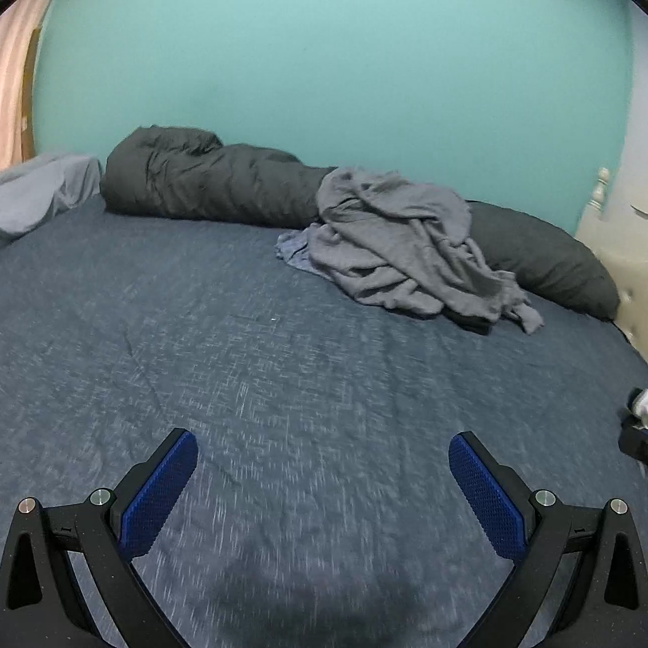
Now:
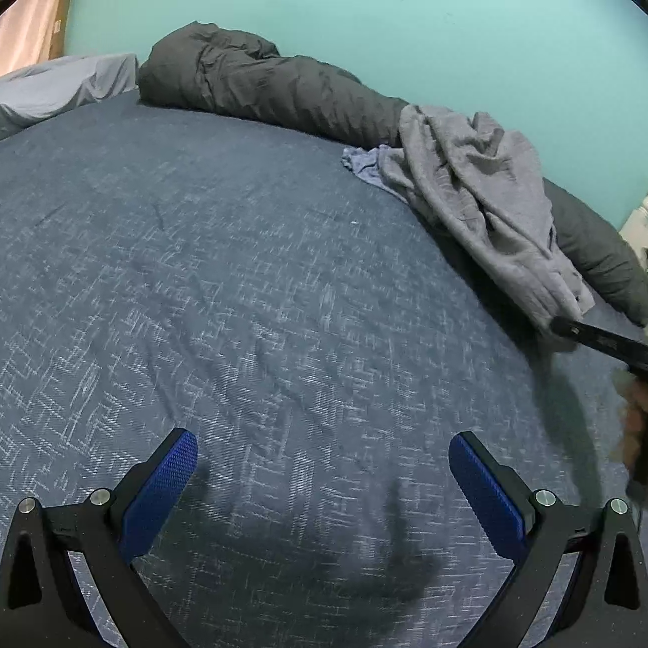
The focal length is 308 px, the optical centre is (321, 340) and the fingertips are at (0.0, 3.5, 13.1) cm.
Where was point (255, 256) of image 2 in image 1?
[192, 368]
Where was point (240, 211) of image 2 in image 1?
[183, 329]
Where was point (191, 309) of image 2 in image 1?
[151, 414]
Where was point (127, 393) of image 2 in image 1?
[120, 468]
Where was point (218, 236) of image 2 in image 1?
[167, 354]
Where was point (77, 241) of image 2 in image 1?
[74, 366]
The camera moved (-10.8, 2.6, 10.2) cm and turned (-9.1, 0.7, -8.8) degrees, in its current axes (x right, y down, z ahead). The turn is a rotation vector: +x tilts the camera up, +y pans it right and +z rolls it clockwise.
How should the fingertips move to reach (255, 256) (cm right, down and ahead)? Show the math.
Same point in image 1: (192, 368)
Lens distortion: too large to triangulate
Estimated depth ≈ 25.8 cm
Right of the camera ≈ -5.8 cm
Down from the camera ≈ -7.3 cm
Offset = (right, down, depth) - fingertips = (-5.8, -7.3, 25.8) - (0.0, 3.5, 13.1) = (-5.8, -10.8, 12.7) cm
Is that point where the fingertips would close? no
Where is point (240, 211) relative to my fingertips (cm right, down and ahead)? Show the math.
Same point in image 1: (183, 329)
Lens distortion: too large to triangulate
Estimated depth ≈ 30.0 cm
Right of the camera ≈ -8.6 cm
Down from the camera ≈ -13.8 cm
Offset = (right, down, depth) - fingertips = (-8.6, -13.8, 30.0) - (0.0, 3.5, 13.1) = (-8.6, -17.3, 16.9) cm
Is that point where the fingertips would close? no
